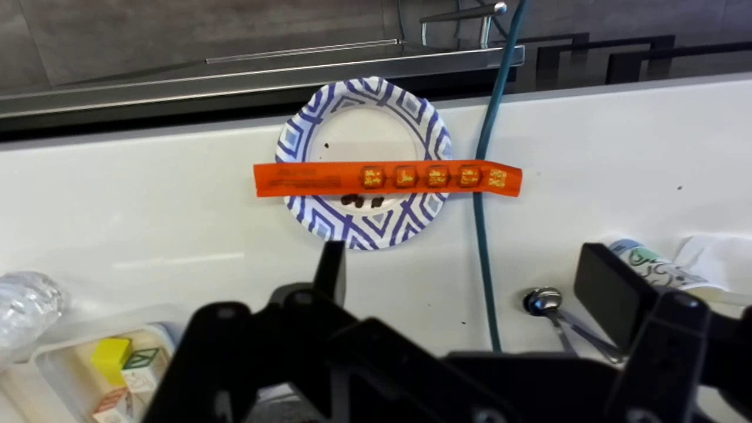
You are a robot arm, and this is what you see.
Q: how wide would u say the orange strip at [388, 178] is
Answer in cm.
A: 2.7
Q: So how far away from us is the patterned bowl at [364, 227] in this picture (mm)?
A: 401
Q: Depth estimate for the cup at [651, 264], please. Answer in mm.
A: 380
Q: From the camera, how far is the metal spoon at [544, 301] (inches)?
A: 17.6
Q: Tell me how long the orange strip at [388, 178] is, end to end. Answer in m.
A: 0.229
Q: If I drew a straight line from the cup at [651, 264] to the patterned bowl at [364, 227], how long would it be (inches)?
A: 10.1
